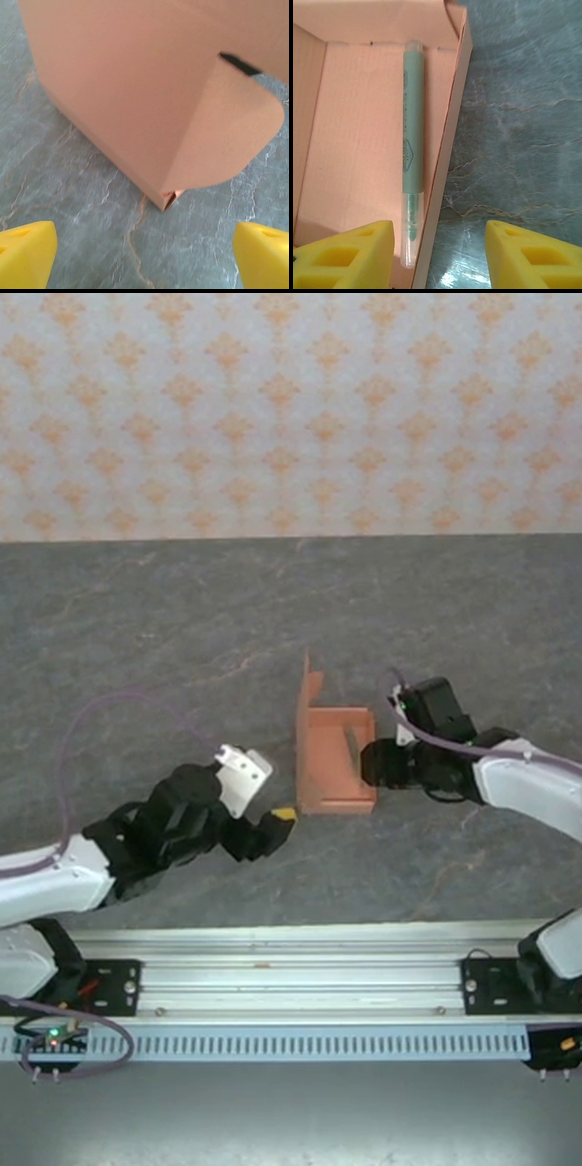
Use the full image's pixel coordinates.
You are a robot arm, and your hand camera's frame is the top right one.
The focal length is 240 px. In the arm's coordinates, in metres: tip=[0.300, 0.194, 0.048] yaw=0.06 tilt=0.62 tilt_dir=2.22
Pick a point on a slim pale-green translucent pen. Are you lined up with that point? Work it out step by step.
Slim pale-green translucent pen: pixel (411, 151)
Spot straight below the gripper: (463, 211)
Error right in the image ≈ -0.027 m
Error up in the image ≈ 0.032 m
Image right, in the arm's axes = (cos(yaw), sin(yaw)) = (cos(0.06), sin(0.06)) = (0.998, 0.060)
Image up, in the arm's axes = (-sin(yaw), cos(yaw)) = (-0.060, 0.998)
Move = error right * image right + error up * image up = -0.027 * (0.998, 0.060) + 0.032 * (-0.060, 0.998) = (-0.029, 0.030) m
Goal = tip + move = (0.300, 0.194) + (-0.029, 0.030) = (0.271, 0.224) m
Distance to move = sqrt((-0.029)^2 + 0.030^2) = 0.042 m
Lined up (within 0.02 m)? 0.042 >= 0.02, so no
